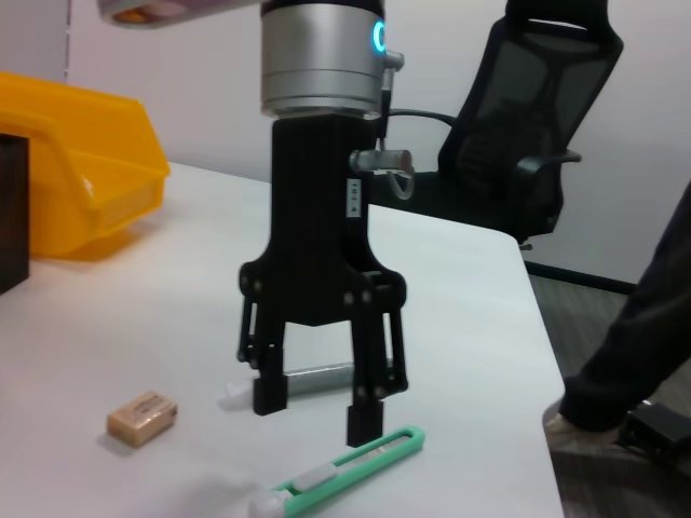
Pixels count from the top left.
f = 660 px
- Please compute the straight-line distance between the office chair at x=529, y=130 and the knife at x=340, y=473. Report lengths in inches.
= 80.7
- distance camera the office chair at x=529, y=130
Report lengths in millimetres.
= 2208
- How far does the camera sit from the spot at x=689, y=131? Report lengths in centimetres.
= 261.0
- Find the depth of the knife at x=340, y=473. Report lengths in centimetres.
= 34.0
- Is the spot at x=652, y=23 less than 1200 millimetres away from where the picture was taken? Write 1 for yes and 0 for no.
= 0
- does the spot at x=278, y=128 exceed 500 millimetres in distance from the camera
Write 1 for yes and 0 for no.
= 0
